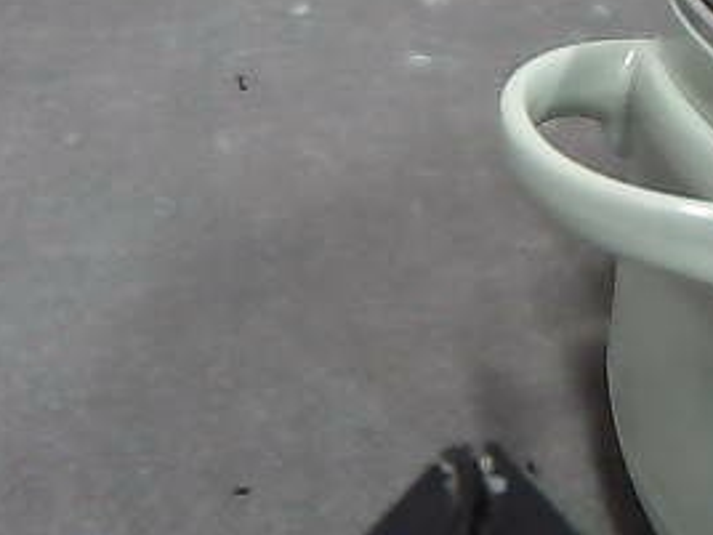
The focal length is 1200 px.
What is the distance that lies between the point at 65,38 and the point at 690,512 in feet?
1.38

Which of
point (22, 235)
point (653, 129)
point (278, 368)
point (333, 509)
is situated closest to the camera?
point (653, 129)

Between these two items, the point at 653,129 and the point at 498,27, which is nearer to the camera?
the point at 653,129

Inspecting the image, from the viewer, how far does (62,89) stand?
0.53 meters

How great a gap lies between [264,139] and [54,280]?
0.365ft

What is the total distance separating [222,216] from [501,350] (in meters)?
0.12

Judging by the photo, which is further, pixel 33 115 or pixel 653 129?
pixel 33 115

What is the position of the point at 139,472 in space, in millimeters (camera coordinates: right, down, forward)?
(-56, 53, 324)

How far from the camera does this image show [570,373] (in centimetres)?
34.5

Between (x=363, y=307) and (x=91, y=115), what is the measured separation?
0.597ft

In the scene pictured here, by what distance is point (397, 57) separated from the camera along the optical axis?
539 millimetres

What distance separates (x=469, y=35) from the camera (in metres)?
0.56

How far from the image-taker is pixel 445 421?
33.1 centimetres

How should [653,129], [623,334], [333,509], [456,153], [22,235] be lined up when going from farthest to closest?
1. [456,153]
2. [22,235]
3. [333,509]
4. [623,334]
5. [653,129]

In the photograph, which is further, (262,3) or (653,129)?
(262,3)

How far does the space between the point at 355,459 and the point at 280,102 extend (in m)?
0.22

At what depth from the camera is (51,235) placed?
16.75 inches

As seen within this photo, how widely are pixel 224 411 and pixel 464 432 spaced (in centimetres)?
6.7

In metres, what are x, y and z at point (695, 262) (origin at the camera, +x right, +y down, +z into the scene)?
(0.052, -0.001, 0.180)

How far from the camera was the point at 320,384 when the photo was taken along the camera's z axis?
1.143ft

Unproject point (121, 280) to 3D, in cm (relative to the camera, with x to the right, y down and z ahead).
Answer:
(-7.6, 0.4, 40.0)

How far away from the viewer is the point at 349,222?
1.387 feet

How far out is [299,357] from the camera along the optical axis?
36.0 cm
